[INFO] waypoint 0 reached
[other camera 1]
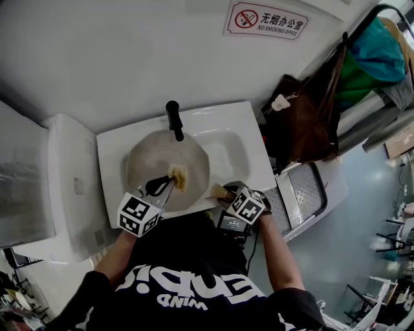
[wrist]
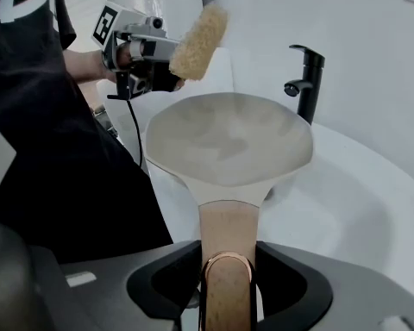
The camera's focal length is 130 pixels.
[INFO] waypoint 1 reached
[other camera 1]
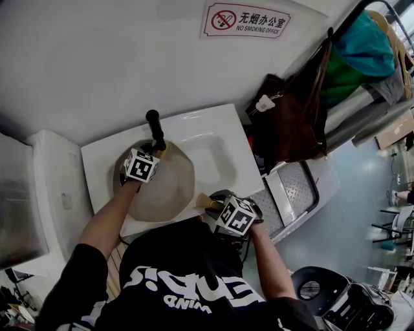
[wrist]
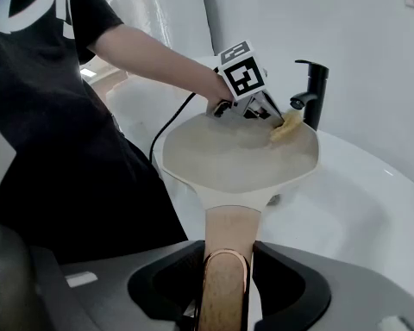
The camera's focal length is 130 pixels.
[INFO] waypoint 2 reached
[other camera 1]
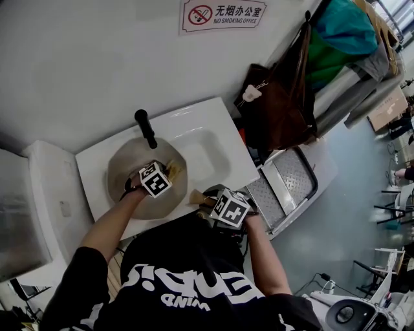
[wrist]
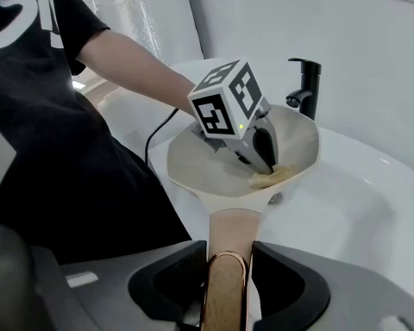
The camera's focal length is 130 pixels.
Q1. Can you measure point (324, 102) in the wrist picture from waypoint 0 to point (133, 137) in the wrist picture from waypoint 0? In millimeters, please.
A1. Roughly 640 mm in a straight line.

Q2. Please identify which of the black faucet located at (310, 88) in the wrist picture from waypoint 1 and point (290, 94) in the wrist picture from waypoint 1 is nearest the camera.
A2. It looks like the black faucet located at (310, 88) in the wrist picture from waypoint 1 is nearer.

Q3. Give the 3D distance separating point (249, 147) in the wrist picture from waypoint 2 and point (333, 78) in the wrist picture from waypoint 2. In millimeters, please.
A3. Best guess: 306 mm.

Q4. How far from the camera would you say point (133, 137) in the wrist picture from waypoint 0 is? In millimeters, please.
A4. The depth is 492 mm.

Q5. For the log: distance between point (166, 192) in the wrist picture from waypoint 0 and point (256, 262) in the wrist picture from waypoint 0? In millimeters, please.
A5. I'd say 197 mm.

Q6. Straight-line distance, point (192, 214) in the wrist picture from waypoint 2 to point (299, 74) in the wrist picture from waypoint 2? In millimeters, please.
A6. My estimate is 456 mm.

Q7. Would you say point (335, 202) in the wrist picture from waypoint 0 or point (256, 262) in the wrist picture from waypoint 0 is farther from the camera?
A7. Looks like point (335, 202) in the wrist picture from waypoint 0.

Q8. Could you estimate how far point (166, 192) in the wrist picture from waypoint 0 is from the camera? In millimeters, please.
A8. Roughly 235 mm.

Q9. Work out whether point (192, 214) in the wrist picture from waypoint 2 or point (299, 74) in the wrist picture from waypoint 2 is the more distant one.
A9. I think point (299, 74) in the wrist picture from waypoint 2.

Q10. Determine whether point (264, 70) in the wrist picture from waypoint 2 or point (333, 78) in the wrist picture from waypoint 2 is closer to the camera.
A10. Point (333, 78) in the wrist picture from waypoint 2.

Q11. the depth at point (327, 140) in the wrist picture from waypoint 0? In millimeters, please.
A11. 228 mm, roughly.

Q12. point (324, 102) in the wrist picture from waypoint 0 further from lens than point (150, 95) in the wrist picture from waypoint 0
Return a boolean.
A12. false

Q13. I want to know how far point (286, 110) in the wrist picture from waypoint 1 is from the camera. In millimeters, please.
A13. Approximately 385 mm.

